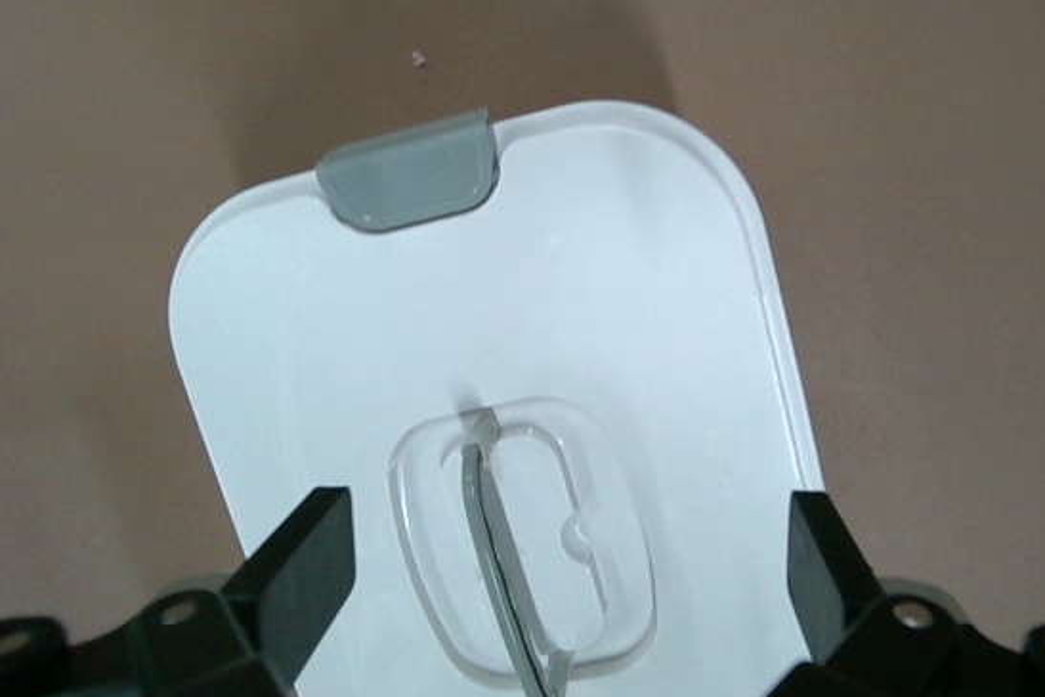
Where along the depth axis is the white lid at <604, 295>, counting from the camera?
26.5 centimetres

Let me check the distance from the white lid at <604, 295> to the grey clip at <430, 170>.
7.4 centimetres

How far from the camera would you say the grey clip at <430, 170> is?
25.5 centimetres

Tell me how wide the grey clip at <430, 170> is.
3.2 centimetres

